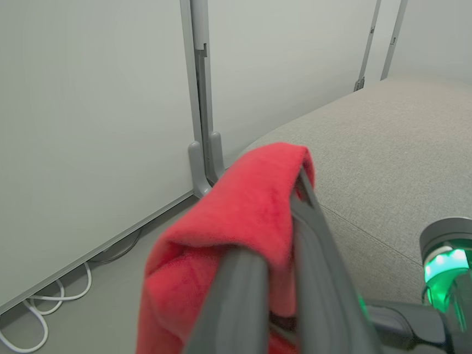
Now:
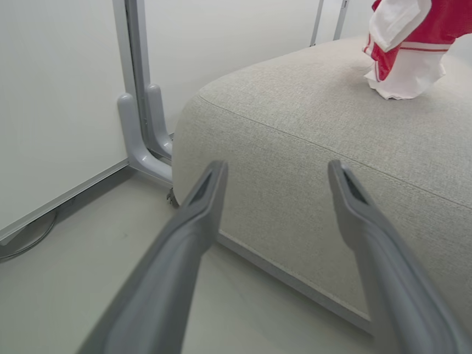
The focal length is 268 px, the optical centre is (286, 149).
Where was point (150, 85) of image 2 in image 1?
[213, 133]
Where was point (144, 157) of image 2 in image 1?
[205, 189]
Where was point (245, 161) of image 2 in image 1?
hidden
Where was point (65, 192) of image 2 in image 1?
[147, 215]
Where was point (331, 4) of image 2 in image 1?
[380, 40]
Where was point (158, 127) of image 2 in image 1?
[218, 164]
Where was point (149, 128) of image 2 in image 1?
[210, 164]
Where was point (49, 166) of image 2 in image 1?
[139, 197]
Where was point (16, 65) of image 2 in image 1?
[123, 131]
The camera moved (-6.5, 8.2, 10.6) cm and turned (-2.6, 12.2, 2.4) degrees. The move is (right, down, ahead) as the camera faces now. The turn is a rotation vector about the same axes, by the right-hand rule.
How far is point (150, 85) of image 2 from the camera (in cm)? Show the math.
Match in image 1: (213, 133)
Lens distortion: small
Without the rotation = (213, 133) rotated by (2.6, -12.2, -2.4) degrees = (145, 123)
Parallax in y = 123 − 85 = 38 px
Pixels from centre = 123 − 149 = -26 px
Depth = (focal length × move down − pixels from centre × move ahead) ÷ parallax = (268 × 8.2 − (-26) × 10.6) ÷ 38 = (2197.6 − (-275.6)) ÷ 38 = 2473.2 ÷ 38 = 65.1 cm
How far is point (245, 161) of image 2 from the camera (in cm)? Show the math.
Match in image 1: hidden, so can't triangulate
Depth ≈ 37.7 cm
